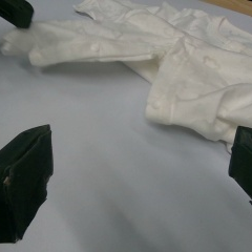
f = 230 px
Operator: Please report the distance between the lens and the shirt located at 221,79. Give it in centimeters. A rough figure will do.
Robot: roughly 24cm
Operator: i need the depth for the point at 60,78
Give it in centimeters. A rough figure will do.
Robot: roughly 28cm
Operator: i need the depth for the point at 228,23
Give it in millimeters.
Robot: roughly 339mm
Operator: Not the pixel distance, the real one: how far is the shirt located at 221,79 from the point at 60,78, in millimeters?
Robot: roughly 185mm
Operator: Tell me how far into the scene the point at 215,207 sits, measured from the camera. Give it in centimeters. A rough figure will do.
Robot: roughly 17cm
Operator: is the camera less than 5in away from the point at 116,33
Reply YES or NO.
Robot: NO
